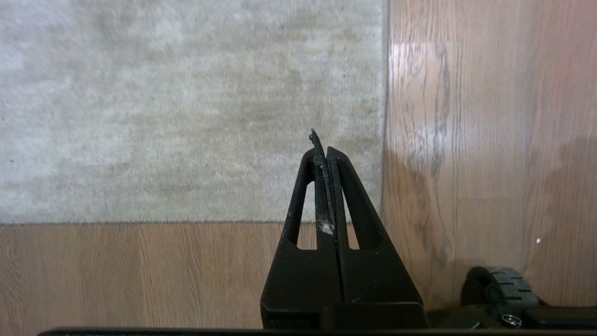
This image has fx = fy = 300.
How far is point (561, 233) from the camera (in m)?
0.59
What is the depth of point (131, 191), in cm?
60.2
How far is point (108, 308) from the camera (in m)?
0.64
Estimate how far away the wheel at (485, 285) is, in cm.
52.4
